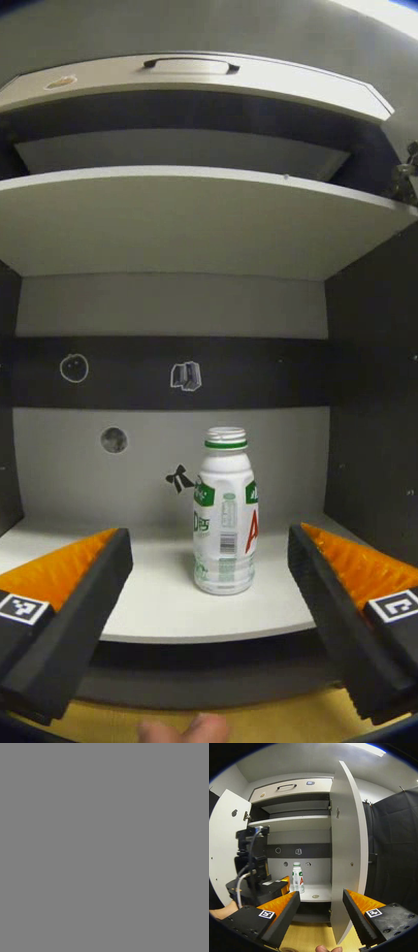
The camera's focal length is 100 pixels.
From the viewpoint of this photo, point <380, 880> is 81.6 cm away.
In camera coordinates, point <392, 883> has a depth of 65.4 cm.
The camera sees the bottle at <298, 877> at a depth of 48.0 cm.
